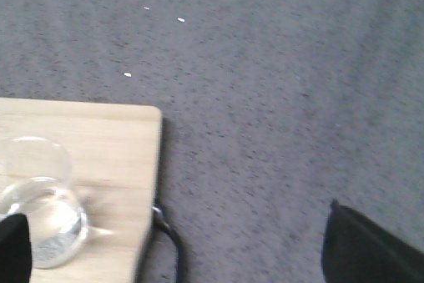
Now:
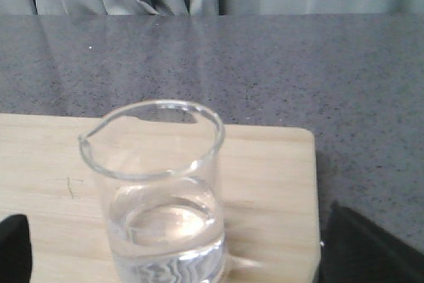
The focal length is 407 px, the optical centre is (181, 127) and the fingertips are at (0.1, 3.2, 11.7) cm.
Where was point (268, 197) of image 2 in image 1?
[120, 175]
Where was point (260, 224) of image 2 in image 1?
[113, 200]
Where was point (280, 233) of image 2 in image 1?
[126, 206]
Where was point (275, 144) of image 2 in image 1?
[130, 124]
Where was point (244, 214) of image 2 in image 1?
[102, 191]
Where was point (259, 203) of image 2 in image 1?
[113, 181]
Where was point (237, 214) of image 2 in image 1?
[97, 192]
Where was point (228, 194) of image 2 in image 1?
[91, 175]
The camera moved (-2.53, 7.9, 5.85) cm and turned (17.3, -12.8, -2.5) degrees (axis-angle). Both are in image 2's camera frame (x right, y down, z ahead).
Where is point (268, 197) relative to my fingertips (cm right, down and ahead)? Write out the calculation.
Same point in image 1: (120, 175)
Lens distortion: small
Corrected for the turn = (120, 175) rotated by (-17.3, 12.8, 2.5) degrees = (206, 307)
Parallax in y = 307 - 197 = 110 px
Pixels from centre = 307 - 127 = 180 px
Depth = (focal length * move down - pixels from centre * move ahead) / parallax = (407 * 7.9 - 180 * 5.85) / 110 = (3215.3 - 1053) / 110 = 2162.3 / 110 = 19.7 cm
Right of the camera = (x - centre x) * depth / focal length = (268 - 181) * 19.7 / 407 = 4.2 cm
Down from the camera = (y - centre y) * depth / focal length = (197 - 127) * 19.7 / 407 = 3.4 cm
Offset = (right, down, depth) - fingertips = (4.2, 3.4, 19.7) - (0.1, 3.2, 11.7) = (4.1, 0.2, 8.0) cm
Would the fingertips close on that exact spot? no
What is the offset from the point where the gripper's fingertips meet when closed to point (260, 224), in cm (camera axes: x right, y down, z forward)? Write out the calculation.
Same point in image 1: (113, 200)
Lens distortion: small
Corrected for the turn = (113, 200) rotated by (-17.3, 12.8, 2.5) degrees = (197, 336)
Parallax in y = 336 - 224 = 112 px
Pixels from centre = 336 - 127 = 209 px
Depth = (focal length * move down - pixels from centre * move ahead) / parallax = (407 * 7.9 - 209 * 5.85) / 112 = (3215.3 - 1222.65) / 112 = 1992.65 / 112 = 17.8 cm
Right of the camera = (x - centre x) * depth / focal length = (260 - 181) * 17.8 / 407 = 3.5 cm
Down from the camera = (y - centre y) * depth / focal length = (224 - 127) * 17.8 / 407 = 4.2 cm
Offset = (right, down, depth) - fingertips = (3.5, 4.2, 17.8) - (0.1, 3.2, 11.7) = (3.4, 1.0, 6.1) cm
Would the fingertips close on that exact spot? no
